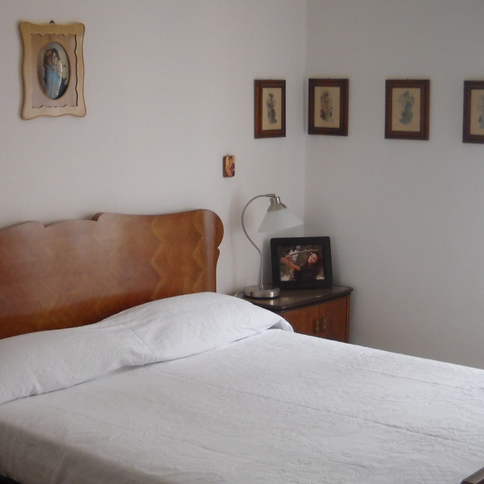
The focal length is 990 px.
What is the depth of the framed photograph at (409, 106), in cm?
442.1
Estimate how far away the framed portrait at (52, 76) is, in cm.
359.6
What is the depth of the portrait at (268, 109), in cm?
466.4
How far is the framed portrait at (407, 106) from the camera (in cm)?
442.1
